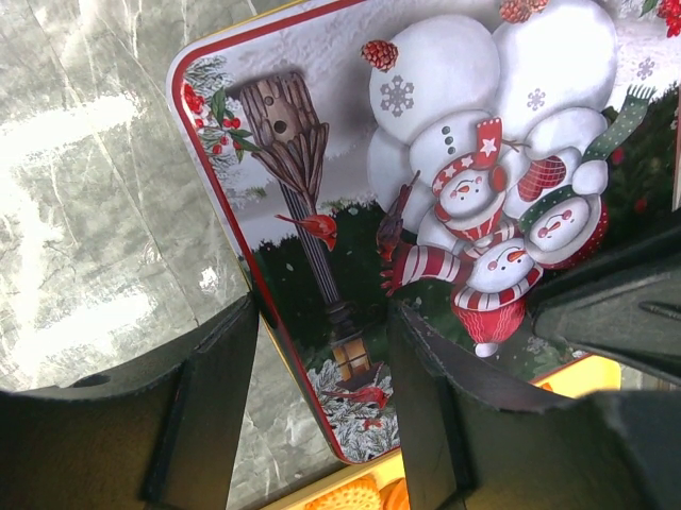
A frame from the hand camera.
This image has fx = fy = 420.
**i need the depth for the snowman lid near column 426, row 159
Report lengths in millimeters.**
It's roughly 133 millimeters from the lens.

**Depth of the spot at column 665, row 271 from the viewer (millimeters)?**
I'd say 131 millimeters.

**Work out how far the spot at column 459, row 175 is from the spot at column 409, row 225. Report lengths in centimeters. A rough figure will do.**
Around 2 centimeters, point to point.

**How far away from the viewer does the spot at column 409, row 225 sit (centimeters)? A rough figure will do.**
I'd estimate 14 centimeters.

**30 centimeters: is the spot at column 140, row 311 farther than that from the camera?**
no

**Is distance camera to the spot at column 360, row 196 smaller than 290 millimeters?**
yes

